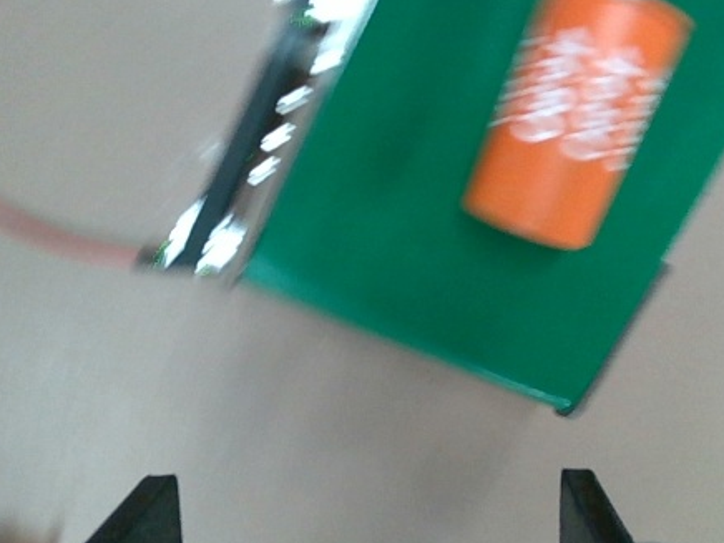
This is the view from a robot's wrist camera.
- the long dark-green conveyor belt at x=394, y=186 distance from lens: 23.8cm
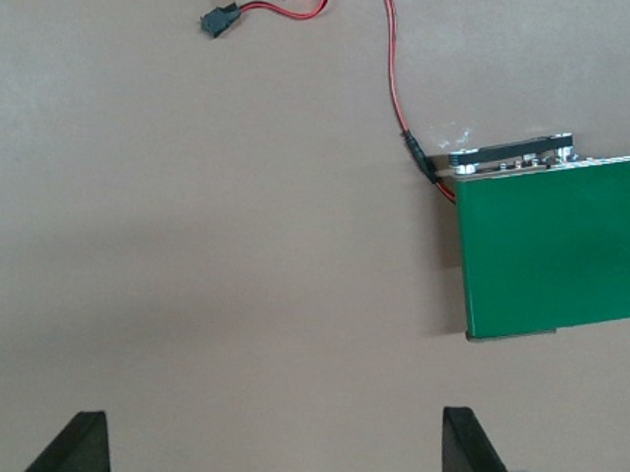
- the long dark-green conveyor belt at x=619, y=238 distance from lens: 51.1cm
